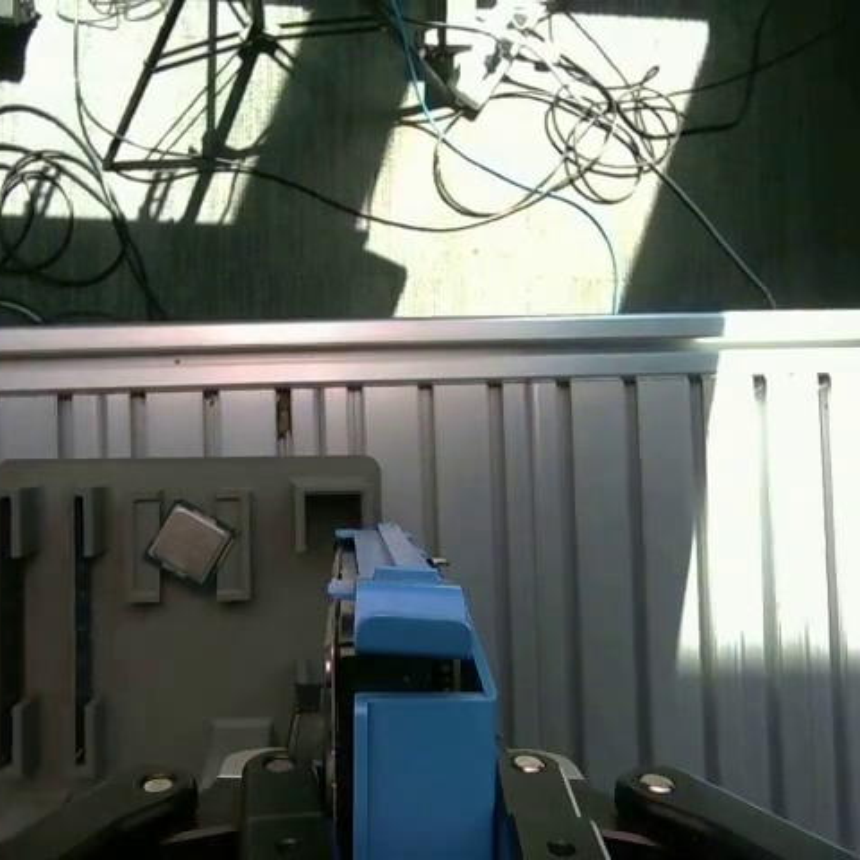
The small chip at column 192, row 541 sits 369 millimeters from the camera.
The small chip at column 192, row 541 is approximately 34 millimeters in width.
